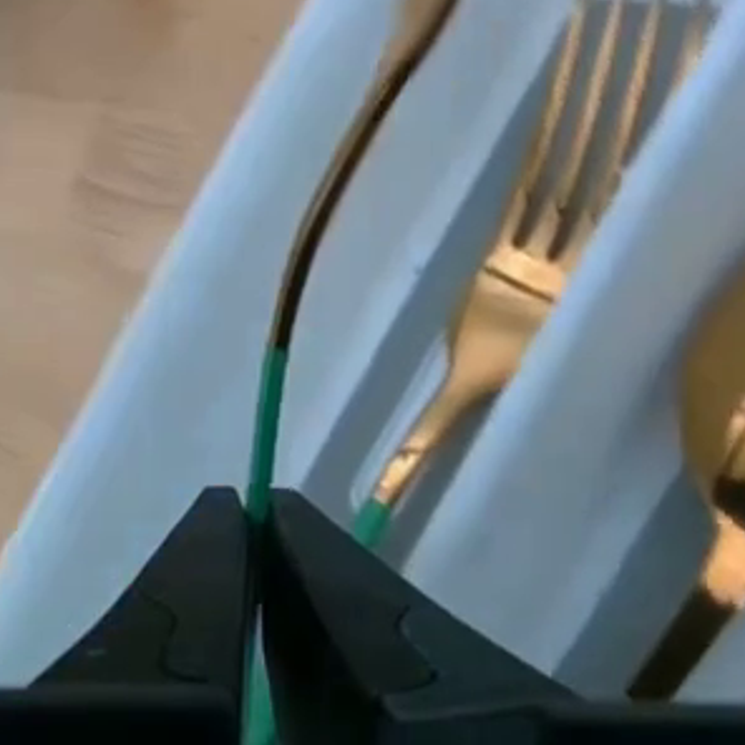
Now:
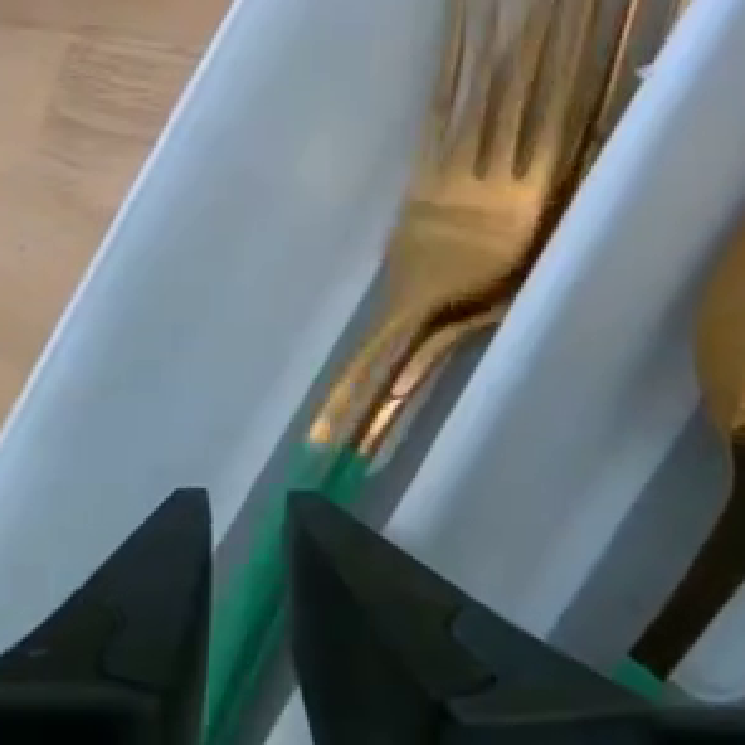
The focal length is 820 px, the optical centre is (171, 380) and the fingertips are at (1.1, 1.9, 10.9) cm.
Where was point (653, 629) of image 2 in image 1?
[649, 665]
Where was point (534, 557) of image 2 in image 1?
[540, 602]
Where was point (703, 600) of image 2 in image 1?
[693, 638]
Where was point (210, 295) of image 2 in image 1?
[244, 362]
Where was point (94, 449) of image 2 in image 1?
[137, 506]
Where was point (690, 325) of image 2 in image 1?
[676, 389]
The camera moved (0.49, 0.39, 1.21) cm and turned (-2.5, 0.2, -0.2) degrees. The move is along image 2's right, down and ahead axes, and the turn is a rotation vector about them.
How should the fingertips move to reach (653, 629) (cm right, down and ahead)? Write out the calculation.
In image 1: (649, 665)
Lens distortion: small
Without the rotation = (649, 665) rotated by (2.5, -0.2, 0.2) degrees = (638, 627)
Parallax in x = 638 − 653 = -15 px
Pixels from centre = 638 − 171 = 467 px
Depth = (focal length × move right − pixels from centre × move ahead) ÷ parallax = (820 × 0.49 − 467 × 1.21) ÷ (-15) = (401.8 − 565.07) ÷ (-15) = -163.27 ÷ (-15) = 10.9 cm
Right of the camera = (x − centre x) × depth ÷ focal length = (653 − 171) × 10.9 ÷ 820 = 6.4 cm
Down from the camera = (y − centre y) × depth ÷ focal length = (629 − 380) × 10.9 ÷ 820 = 3.3 cm
From the fingertips = (right, down, depth) − fingertips = (6.4, 3.3, 10.9) − (1.1, 1.9, 10.9) = (5.3, 1.4, 0.0) cm
Would closing now pinch that exact spot? no
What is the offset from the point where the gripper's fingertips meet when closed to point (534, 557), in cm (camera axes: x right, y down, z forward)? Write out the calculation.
In image 1: (540, 602)
Lens distortion: small
Without the rotation = (540, 602) rotated by (2.5, -0.2, 0.2) degrees = (532, 565)
Parallax in y = 565 − 557 = 8 px, too small to triangulate
Depth by eye ≈ 11.7 cm
Right of the camera = (x − centre x) × depth ÷ focal length = (534 − 171) × 11.7 ÷ 820 = 5.2 cm
Down from the camera = (y − centre y) × depth ÷ focal length = (557 − 380) × 11.7 ÷ 820 = 2.5 cm
From the fingertips = (right, down, depth) − fingertips = (5.2, 2.5, 11.7) − (1.1, 1.9, 10.9) = (4.1, 0.6, 0.8) cm
Would closing now pinch that exact spot? maybe
